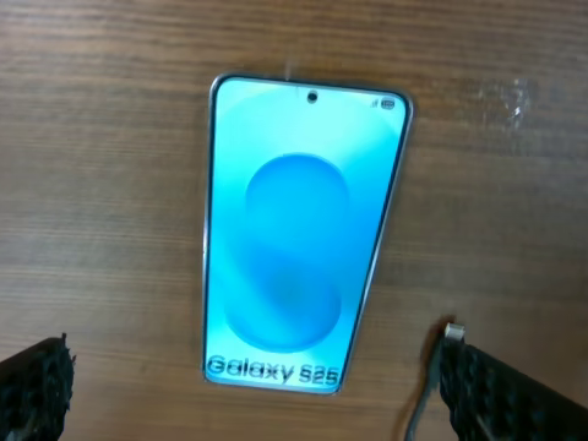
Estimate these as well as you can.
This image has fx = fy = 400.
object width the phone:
70 mm.
